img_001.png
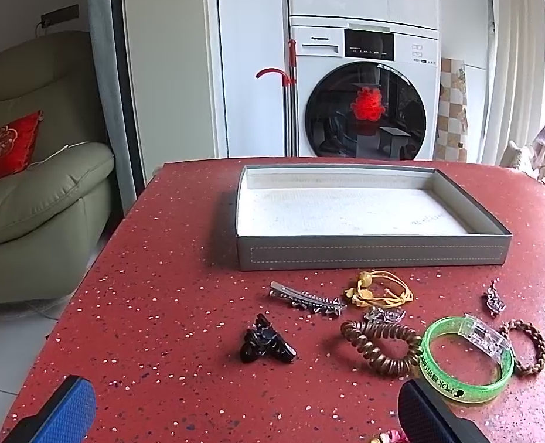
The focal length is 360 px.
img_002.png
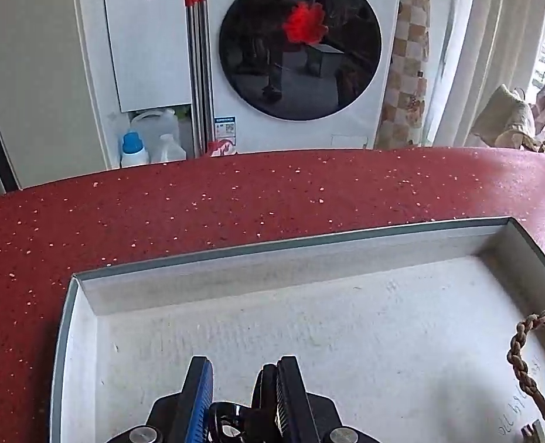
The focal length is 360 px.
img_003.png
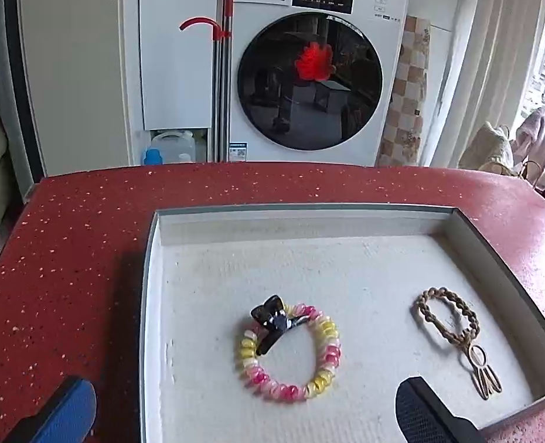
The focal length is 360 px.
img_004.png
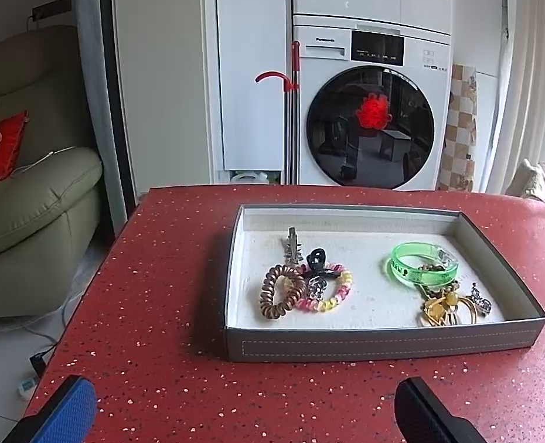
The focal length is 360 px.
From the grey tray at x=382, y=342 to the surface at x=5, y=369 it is 112.9 cm.
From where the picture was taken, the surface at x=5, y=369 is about 82.3 cm away.
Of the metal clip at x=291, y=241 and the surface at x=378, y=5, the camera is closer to the metal clip at x=291, y=241.
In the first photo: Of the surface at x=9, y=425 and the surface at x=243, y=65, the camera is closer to the surface at x=9, y=425.
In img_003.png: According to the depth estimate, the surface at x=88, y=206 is 34.5 cm from the camera.
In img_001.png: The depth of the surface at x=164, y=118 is 110.7 cm.
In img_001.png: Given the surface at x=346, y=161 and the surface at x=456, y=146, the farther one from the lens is the surface at x=456, y=146.
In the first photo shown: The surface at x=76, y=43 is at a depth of 129.8 cm.
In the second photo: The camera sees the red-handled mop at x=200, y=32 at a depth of 75.5 cm.
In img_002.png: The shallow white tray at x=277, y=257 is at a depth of 19.5 cm.
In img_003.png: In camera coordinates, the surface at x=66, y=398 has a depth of 8.2 cm.
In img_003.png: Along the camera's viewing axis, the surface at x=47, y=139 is 81.9 cm out.
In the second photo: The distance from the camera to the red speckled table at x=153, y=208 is 26.7 cm.
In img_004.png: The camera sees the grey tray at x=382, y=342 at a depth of 25.3 cm.
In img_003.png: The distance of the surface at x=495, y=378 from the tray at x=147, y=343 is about 24.2 cm.
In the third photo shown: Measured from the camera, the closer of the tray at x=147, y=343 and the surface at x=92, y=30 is the tray at x=147, y=343.
